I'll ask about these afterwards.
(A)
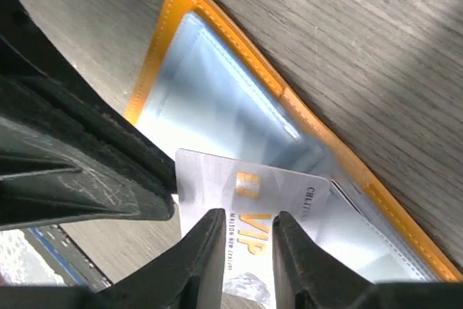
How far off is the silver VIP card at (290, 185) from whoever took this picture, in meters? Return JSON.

{"value_m": 0.148}

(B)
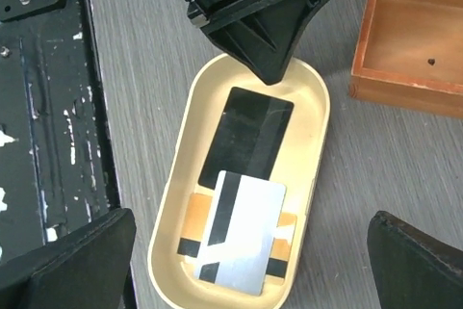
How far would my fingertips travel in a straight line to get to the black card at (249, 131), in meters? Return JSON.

{"value_m": 0.188}

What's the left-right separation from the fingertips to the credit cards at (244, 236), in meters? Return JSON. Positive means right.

{"right_m": -0.006}

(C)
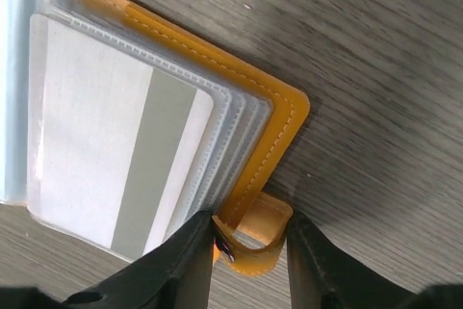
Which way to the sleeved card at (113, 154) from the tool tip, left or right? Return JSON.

{"value": "left"}

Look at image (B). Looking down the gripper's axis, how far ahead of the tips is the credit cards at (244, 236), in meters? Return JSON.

{"value_m": 0.082}

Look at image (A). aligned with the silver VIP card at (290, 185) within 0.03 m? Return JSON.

{"value": true}

